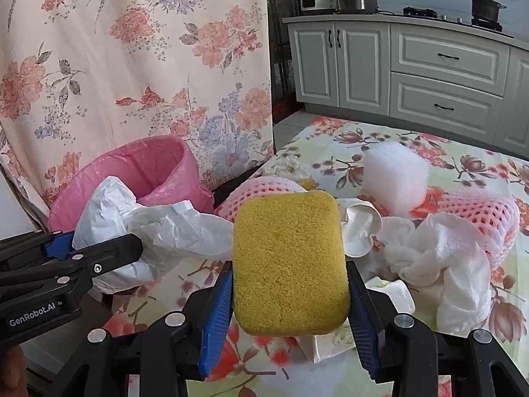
> How wide should I open the fingers to get around the yellow sponge near (291, 282)? Reply in plain English.
It's about 4.7 cm across.
> Give me the direct distance from the white plastic bag near (173, 232) to the yellow sponge near (291, 282). Reply in plain English.
It's about 7.3 cm.
> In this picture, how far from the camera is the white plastic bag near (173, 232)? Reply in plain English.
It's about 13.7 cm away.
